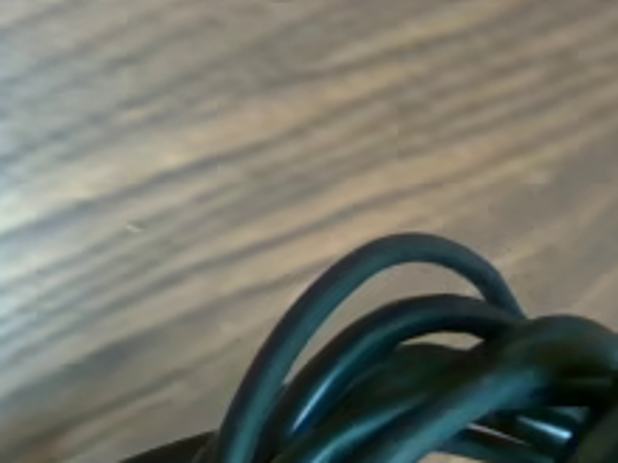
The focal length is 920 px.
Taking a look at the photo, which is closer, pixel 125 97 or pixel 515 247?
pixel 125 97

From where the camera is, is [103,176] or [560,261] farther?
[560,261]

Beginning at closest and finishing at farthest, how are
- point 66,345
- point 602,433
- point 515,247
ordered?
point 602,433 < point 66,345 < point 515,247

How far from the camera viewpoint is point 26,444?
7.08 inches

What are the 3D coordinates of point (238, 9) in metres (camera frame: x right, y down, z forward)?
(-0.017, -0.052, 0.224)

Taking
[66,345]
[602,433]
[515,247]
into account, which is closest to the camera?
[602,433]

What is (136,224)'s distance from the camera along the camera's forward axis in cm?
20.1

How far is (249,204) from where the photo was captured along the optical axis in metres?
0.218

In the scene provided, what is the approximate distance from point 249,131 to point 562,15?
11.9 cm

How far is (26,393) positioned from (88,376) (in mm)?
14

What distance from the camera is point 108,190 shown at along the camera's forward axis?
19.8 cm

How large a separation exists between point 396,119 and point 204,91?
0.056 meters

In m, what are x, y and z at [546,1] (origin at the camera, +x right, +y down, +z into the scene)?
(0.069, -0.067, 0.286)

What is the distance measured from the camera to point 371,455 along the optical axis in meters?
0.104

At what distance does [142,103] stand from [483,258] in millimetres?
106

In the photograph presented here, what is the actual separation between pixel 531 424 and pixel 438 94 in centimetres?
14.8

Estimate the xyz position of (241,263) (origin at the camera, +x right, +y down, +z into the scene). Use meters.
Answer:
(-0.016, 0.008, 0.215)

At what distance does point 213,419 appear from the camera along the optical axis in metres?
0.205

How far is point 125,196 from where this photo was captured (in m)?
0.200

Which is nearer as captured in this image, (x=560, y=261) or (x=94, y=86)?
(x=94, y=86)

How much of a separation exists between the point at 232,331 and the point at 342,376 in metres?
0.103

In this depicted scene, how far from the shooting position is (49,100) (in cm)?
19.3

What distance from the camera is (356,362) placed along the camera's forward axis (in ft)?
0.364
